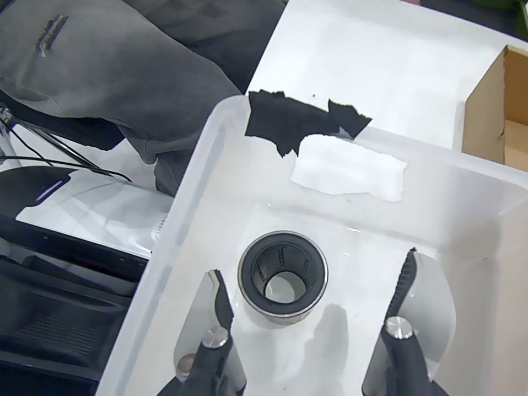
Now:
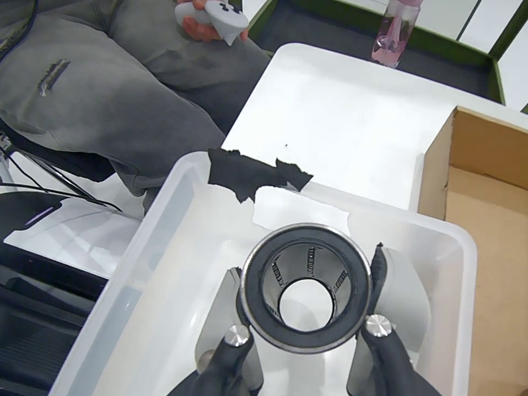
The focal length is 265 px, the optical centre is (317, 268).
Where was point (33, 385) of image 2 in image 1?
[61, 361]
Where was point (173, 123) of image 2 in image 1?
[183, 80]
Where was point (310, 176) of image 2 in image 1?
[368, 120]
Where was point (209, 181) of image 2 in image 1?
[247, 132]
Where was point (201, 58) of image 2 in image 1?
[206, 5]
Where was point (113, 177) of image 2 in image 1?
[122, 144]
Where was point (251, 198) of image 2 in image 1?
[295, 151]
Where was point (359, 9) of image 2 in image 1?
out of view
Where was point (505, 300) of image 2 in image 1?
out of view
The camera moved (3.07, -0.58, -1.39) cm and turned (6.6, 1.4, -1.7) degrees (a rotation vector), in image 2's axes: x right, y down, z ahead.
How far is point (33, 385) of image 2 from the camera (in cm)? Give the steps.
In image 1: (61, 361)
Lens distortion: too large to triangulate
Estimated depth ≈ 43.4 cm
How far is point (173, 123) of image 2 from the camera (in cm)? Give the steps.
In image 1: (183, 80)
Lens distortion: too large to triangulate
Estimated depth ≈ 40.3 cm
